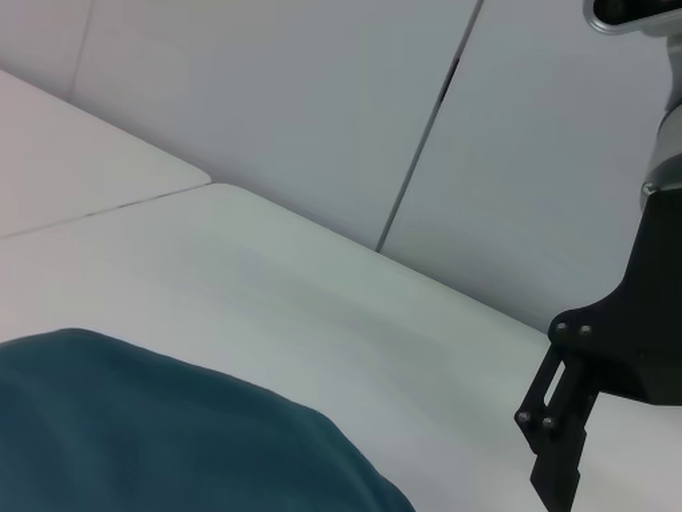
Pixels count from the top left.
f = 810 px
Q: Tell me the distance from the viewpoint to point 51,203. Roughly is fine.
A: Roughly 0.64 m
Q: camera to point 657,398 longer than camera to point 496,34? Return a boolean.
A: False
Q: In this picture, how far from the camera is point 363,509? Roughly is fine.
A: Roughly 0.32 m
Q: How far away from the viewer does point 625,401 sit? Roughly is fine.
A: Roughly 0.69 m
